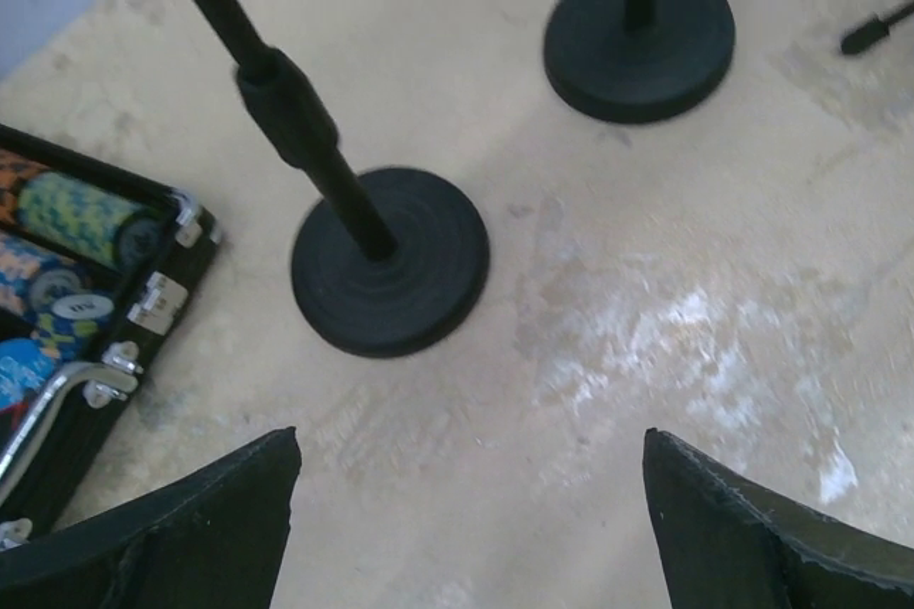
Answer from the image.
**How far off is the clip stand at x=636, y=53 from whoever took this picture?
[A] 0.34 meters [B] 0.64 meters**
[A] 0.34 meters

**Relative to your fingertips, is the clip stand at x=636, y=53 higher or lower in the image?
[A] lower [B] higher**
[B] higher

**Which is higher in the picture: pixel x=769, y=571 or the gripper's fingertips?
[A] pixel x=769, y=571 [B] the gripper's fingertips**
[B] the gripper's fingertips

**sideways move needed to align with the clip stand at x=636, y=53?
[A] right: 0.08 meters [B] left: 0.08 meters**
[A] right: 0.08 meters

